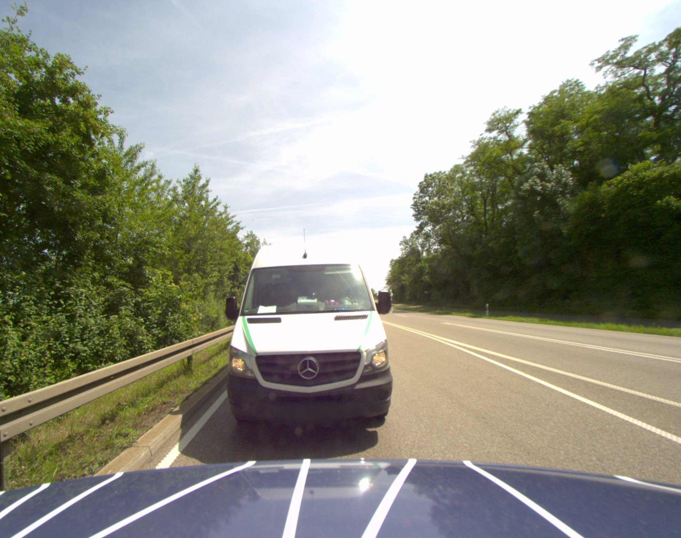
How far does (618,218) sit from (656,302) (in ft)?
17.5

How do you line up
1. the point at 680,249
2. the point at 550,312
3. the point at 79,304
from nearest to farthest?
the point at 79,304 → the point at 680,249 → the point at 550,312

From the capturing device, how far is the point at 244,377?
308 centimetres

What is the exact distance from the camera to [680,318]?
18.0 m

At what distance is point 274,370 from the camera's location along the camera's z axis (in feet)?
9.73

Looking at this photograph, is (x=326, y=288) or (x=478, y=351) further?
(x=478, y=351)

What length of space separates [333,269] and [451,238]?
43.2 m

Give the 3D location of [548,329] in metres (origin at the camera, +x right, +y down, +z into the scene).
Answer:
(9.39, 2.87, 15.20)

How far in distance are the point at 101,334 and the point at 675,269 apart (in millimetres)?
26979

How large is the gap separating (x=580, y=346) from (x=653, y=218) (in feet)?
45.3

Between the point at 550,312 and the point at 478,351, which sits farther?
the point at 550,312

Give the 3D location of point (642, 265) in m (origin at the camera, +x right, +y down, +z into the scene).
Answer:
(18.72, -0.03, 21.92)

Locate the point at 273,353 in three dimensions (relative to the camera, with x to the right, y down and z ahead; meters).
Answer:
(-0.72, 0.91, 3.20)

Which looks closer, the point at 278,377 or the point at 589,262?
the point at 278,377

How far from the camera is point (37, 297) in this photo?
5.05 metres

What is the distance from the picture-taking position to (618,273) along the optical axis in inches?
874

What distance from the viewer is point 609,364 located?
25.1 feet

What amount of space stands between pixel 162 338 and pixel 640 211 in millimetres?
24576

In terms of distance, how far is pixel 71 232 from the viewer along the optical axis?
20.1ft

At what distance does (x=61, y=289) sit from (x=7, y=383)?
245 cm

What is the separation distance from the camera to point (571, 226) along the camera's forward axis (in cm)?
2362

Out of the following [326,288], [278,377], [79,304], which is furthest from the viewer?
[79,304]

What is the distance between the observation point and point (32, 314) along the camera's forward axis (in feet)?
16.6
